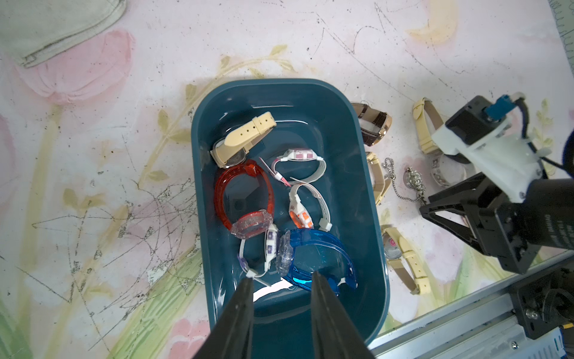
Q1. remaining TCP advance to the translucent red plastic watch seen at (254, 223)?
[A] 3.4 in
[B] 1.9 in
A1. [A]

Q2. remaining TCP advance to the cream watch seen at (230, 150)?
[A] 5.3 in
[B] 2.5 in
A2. [A]

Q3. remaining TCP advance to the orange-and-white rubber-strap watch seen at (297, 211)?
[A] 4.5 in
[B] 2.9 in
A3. [A]

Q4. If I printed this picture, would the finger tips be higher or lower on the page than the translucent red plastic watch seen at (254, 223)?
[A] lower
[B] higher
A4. [A]

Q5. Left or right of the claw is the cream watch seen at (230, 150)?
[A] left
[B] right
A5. [A]

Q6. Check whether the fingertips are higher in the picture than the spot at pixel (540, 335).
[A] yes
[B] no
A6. [A]

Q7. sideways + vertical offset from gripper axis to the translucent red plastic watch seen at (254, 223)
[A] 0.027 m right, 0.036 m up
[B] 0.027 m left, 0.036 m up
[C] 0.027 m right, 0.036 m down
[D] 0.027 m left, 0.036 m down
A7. [D]

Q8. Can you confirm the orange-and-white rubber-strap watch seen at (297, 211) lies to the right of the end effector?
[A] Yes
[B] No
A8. [A]

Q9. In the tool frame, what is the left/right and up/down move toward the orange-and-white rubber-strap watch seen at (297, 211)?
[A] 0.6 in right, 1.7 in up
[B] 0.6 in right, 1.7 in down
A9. [B]

